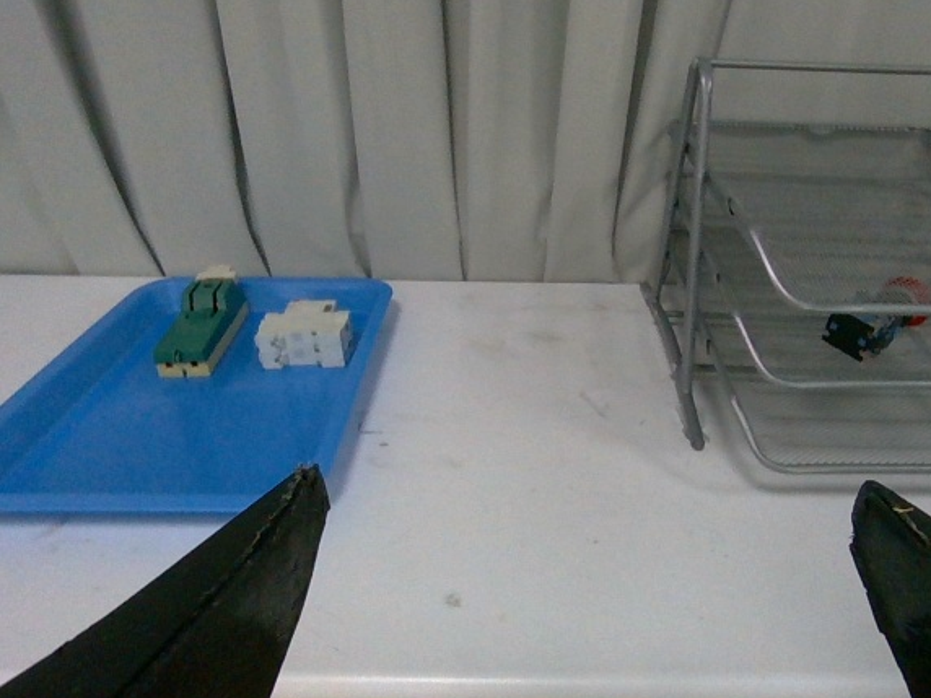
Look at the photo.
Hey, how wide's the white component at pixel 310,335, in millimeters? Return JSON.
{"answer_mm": 81}
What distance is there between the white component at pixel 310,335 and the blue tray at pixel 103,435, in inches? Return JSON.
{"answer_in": 7.0}
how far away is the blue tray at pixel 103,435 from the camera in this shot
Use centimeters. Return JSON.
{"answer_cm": 51.5}
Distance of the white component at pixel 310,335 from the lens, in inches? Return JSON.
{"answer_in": 22.3}
